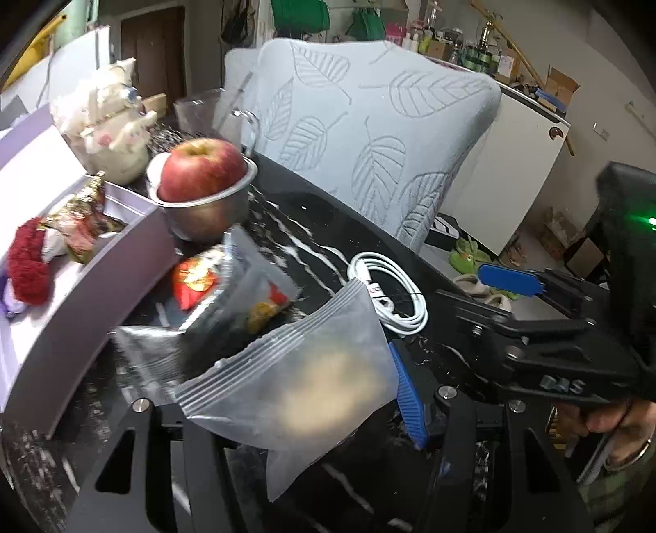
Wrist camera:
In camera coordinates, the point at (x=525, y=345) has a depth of 81 millimeters.
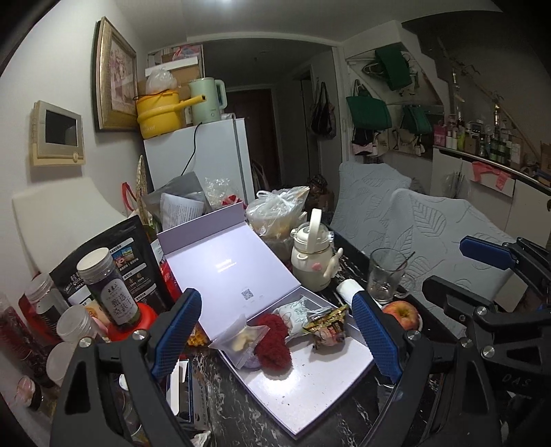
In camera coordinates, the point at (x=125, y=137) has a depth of 725 millimeters.
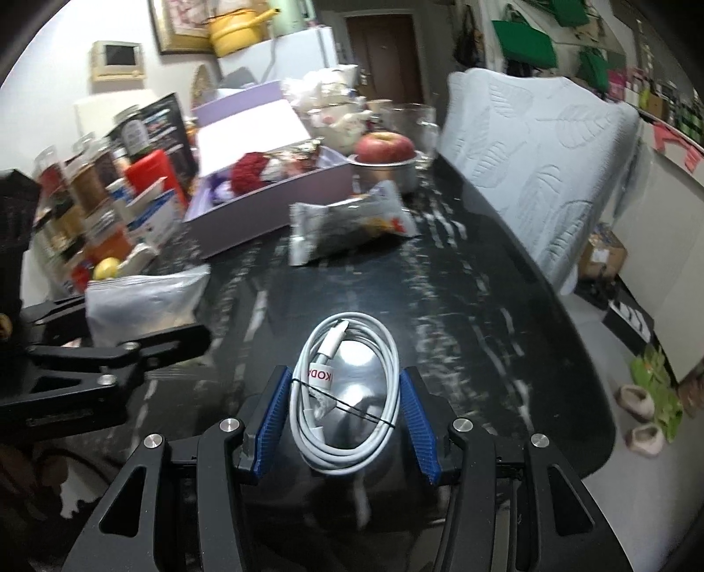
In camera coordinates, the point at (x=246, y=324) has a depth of 225 millimeters.
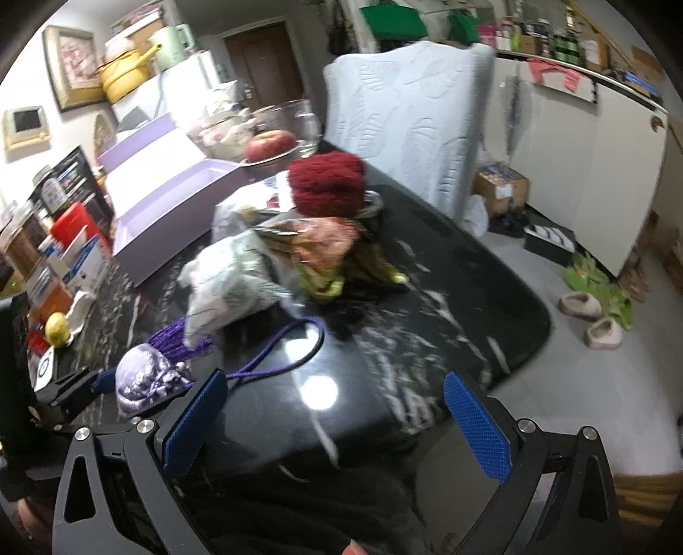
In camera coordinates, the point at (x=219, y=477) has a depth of 122 millimeters.
